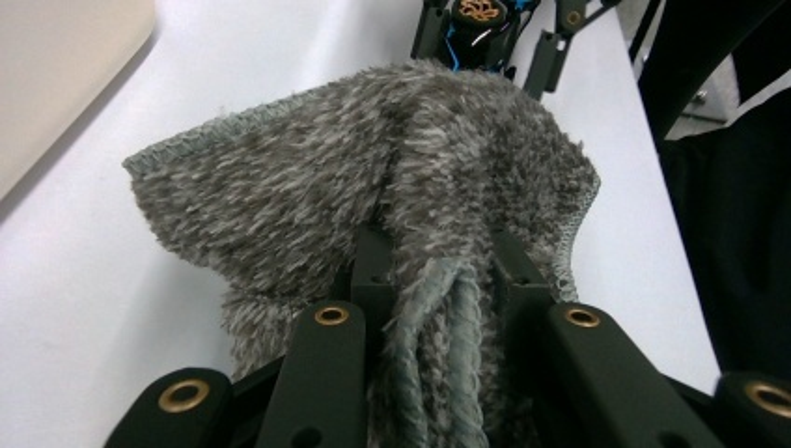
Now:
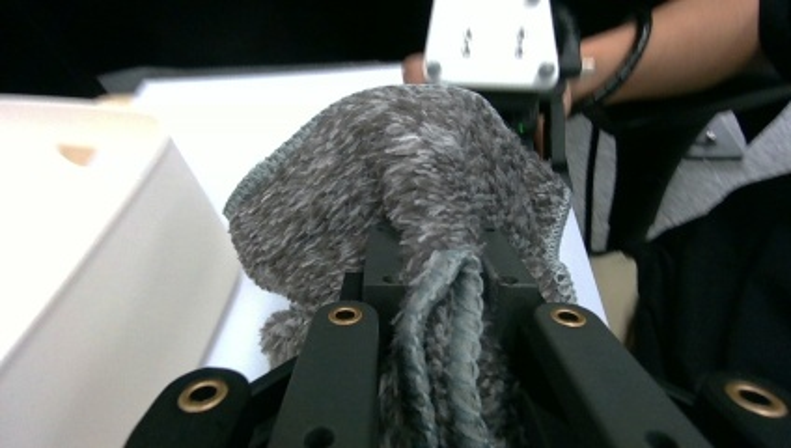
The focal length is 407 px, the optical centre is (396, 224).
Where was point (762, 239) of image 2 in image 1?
out of view
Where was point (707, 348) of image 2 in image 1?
[746, 242]
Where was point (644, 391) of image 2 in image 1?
on the gripper
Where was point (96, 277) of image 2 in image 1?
out of view
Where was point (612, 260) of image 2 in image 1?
hidden
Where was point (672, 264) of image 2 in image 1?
[702, 159]
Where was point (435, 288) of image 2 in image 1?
moved
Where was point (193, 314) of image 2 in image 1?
[50, 36]
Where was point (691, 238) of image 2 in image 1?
[725, 136]
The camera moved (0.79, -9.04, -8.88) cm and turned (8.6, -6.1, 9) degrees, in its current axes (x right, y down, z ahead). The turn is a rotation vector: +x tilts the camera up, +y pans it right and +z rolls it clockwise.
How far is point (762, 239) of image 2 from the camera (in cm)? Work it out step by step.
Match in image 1: out of view, so can't triangulate
Depth by eye ≈ 36.9 cm
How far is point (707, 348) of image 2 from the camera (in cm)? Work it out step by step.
Match in image 1: (746, 242)
Lens distortion: small
Without the rotation = (746, 242) rotated by (-8.6, 6.1, -9) degrees = (836, 243)
Disparity in x = 836 − 707 = 129 px
Pixels from centre = 836 − 396 = 440 px
Depth = (focal length × move right − pixels from centre × move ahead) ÷ disparity = (407 × 0.79 − 440 × (-8.88)) ÷ 129 = (321.53 − (-3907.2)) ÷ 129 = 4228.73 ÷ 129 = 32.8 cm
